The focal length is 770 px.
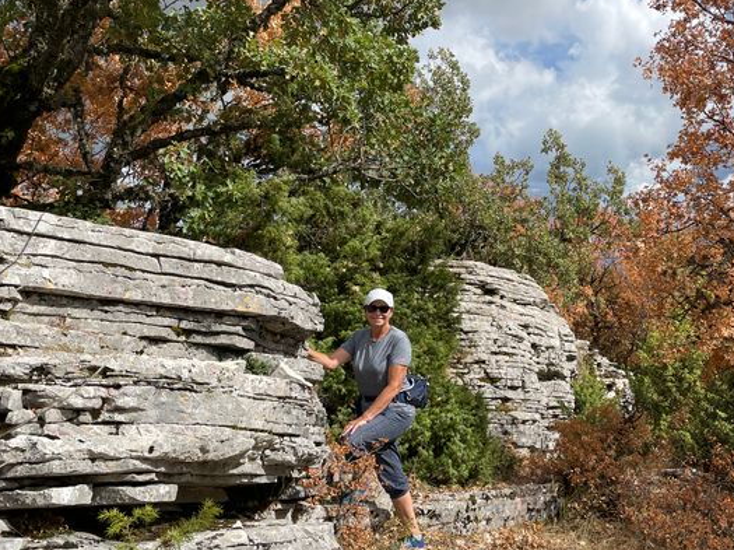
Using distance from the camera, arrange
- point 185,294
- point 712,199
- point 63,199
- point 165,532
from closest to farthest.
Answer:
point 165,532
point 185,294
point 712,199
point 63,199

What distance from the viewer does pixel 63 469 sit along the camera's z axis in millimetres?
5218

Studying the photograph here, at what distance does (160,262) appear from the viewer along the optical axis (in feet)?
21.4

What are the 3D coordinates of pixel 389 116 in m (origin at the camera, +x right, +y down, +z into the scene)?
(0.37, -2.49, 12.10)

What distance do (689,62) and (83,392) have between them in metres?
8.45

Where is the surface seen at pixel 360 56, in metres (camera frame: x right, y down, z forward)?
(-0.08, -3.06, 10.82)

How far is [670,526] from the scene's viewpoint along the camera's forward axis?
344 inches

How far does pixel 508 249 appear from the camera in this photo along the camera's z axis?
67.2ft

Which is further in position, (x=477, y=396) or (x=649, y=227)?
(x=477, y=396)

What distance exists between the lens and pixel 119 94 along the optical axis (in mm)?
15335

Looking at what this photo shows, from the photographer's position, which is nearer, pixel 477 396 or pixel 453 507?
pixel 453 507

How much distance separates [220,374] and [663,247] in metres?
6.00

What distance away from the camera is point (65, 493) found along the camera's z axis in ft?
17.2

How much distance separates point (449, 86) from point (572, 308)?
7.50 metres

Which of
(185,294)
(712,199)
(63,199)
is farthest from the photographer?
(63,199)

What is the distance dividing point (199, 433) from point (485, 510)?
5.18 m

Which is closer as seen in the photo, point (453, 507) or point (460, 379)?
point (453, 507)

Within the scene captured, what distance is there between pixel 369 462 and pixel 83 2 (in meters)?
7.16

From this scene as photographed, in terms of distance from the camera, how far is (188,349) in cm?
648

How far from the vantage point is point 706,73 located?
31.9ft

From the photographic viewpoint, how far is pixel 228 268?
6.86m

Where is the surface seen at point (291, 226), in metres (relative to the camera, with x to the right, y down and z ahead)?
(-1.00, -0.66, 10.56)

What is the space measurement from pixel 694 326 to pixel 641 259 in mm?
1093
